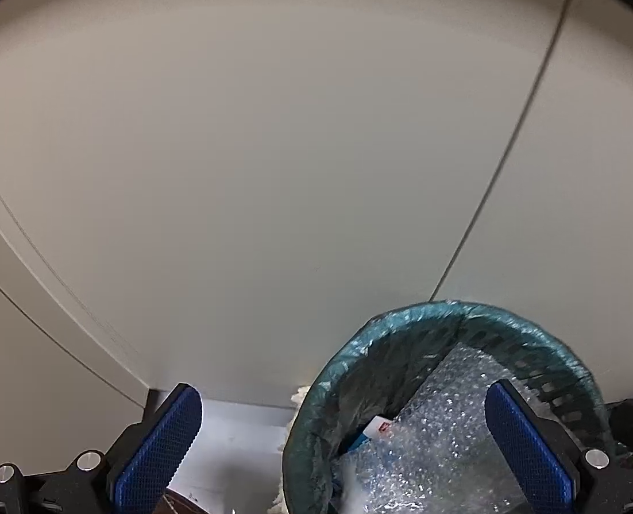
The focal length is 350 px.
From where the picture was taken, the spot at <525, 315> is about 11.4in away.
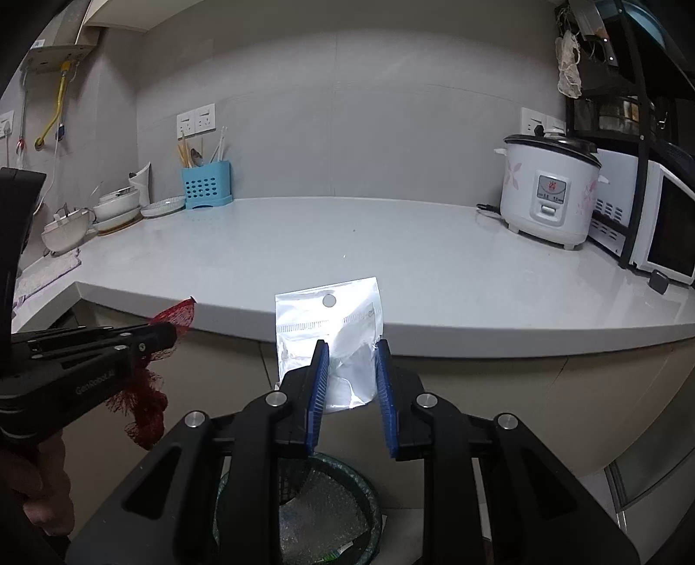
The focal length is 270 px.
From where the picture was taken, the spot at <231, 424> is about 2.6in away.
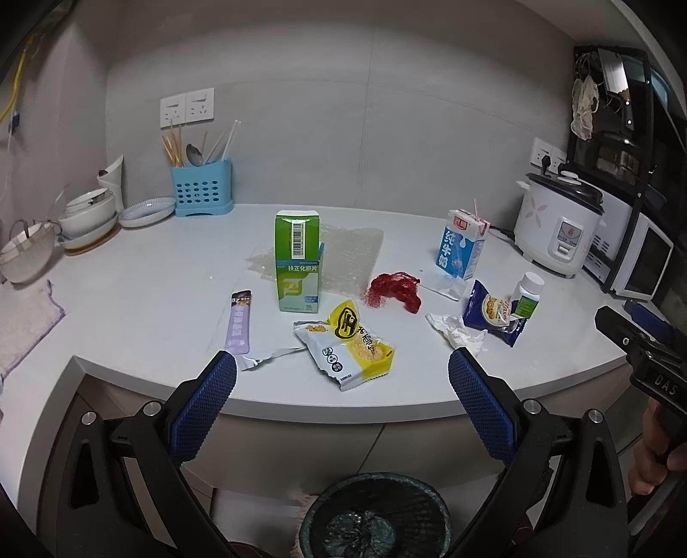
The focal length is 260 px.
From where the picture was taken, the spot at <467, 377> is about 3.5in away.
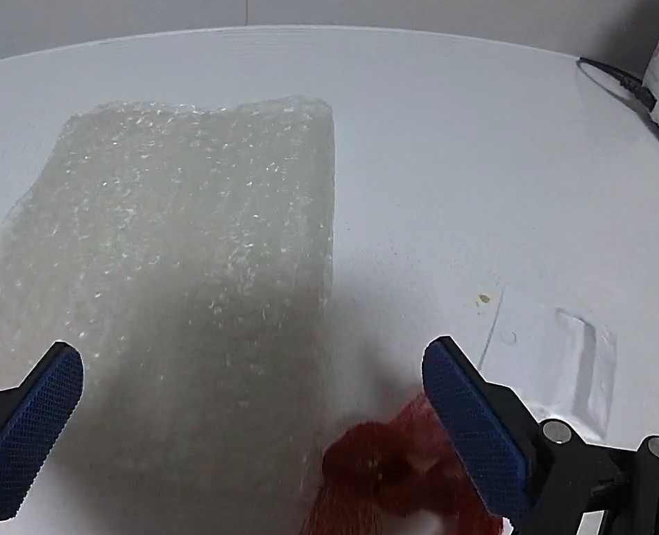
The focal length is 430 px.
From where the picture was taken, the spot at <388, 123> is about 10.8in away.
